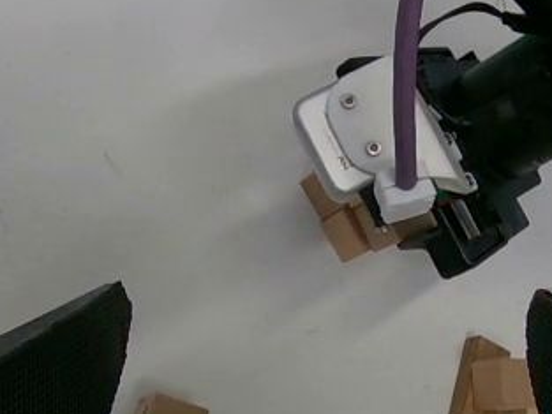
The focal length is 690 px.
At what distance from the camera does the spot at (x=157, y=384) appear?
a. 80.9cm
b. 37.1cm
b
Along the viewing direction, how far away is the spot at (x=268, y=69)?
a. 46.5cm
b. 89.9cm
c. 173.8cm
a
From the camera, how far is the spot at (x=94, y=43)?
a. 41.8cm
b. 147.2cm
c. 63.5cm
d. 96.7cm
a
